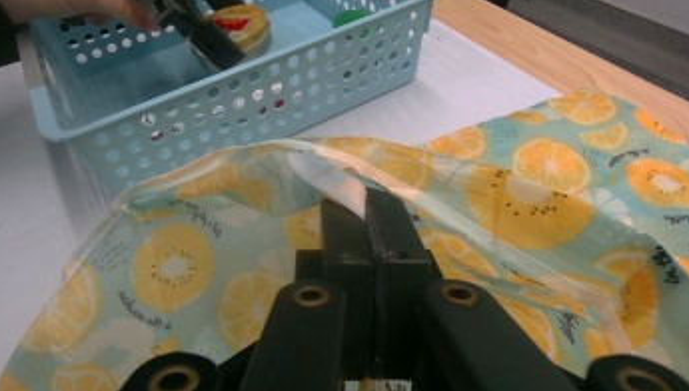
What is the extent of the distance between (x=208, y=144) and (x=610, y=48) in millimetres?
1782

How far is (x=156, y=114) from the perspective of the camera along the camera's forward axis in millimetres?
262

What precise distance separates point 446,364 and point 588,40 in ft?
6.437

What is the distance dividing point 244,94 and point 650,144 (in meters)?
0.287

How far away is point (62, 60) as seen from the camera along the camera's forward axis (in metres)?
0.379

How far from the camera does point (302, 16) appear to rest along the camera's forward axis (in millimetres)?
470

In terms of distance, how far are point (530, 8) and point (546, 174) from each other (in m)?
1.777

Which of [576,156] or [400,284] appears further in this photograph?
[576,156]

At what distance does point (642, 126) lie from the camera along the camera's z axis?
0.330 m

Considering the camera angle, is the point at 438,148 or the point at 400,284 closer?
the point at 400,284

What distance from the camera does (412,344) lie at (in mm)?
80

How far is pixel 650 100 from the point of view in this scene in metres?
0.390

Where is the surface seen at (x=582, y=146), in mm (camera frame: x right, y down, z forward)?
(169, -35, 320)

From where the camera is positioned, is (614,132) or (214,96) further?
(614,132)

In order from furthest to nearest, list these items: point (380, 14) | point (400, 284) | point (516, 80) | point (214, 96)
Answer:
point (516, 80) → point (380, 14) → point (214, 96) → point (400, 284)

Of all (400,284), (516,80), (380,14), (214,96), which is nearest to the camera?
(400,284)

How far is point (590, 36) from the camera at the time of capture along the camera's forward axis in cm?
169.1

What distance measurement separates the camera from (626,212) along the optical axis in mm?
285

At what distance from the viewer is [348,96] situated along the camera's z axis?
35.4 centimetres

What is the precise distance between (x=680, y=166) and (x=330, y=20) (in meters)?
0.332

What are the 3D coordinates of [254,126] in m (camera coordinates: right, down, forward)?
(-0.067, -0.051, 0.318)

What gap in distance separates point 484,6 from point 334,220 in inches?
19.03

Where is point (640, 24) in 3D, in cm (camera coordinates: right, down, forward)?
(100.5, -58.2, 154.0)
